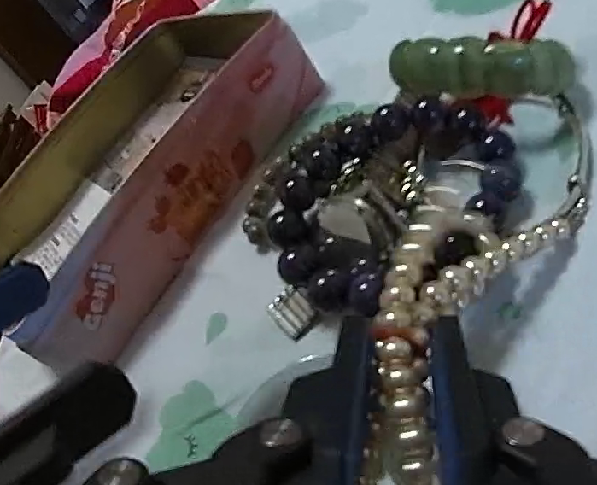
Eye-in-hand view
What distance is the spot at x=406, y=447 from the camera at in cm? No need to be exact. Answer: 10
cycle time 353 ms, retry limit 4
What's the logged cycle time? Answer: 353 ms
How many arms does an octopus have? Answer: Eight arms
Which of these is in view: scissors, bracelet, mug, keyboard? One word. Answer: Bracelet
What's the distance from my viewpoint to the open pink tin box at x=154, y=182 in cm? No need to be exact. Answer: 22
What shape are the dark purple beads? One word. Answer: Round
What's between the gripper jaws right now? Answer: A strand of shiny pale gold beads is between the jaws.
